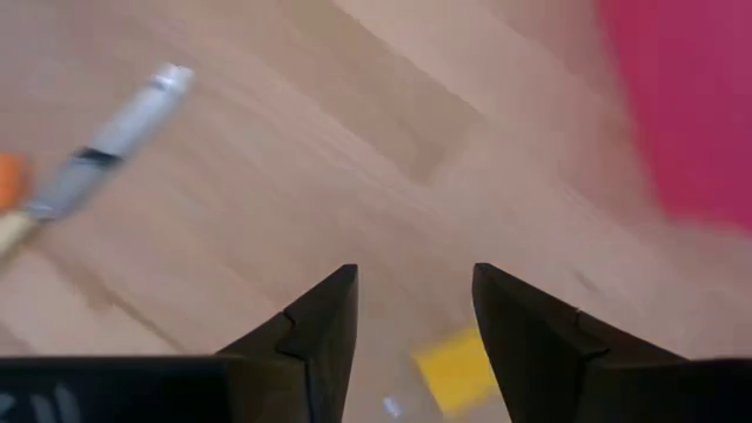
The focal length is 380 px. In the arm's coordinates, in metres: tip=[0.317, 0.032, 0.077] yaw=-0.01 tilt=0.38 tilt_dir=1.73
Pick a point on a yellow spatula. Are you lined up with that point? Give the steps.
Yellow spatula: pixel (454, 368)
Where the gripper would land: (410, 251)
Error right in the image: about 0.023 m
Error up in the image: about -0.059 m
Image right, in the arm's axes = (cos(yaw), sin(yaw)) = (cos(-0.01), sin(-0.01)) = (1.000, -0.010)
Image up, in the arm's axes = (-sin(yaw), cos(yaw)) = (0.010, 1.000)
Move = error right * image right + error up * image up = 0.023 * (1.000, -0.010) + (-0.059) * (0.010, 1.000) = (0.022, -0.059) m
Goal = tip + move = (0.317, 0.032) + (0.022, -0.059) = (0.339, -0.027) m
Distance to move = sqrt(0.022^2 + (-0.059)^2) = 0.063 m
Lined up (within 0.02 m)? 0.063 >= 0.02, so no
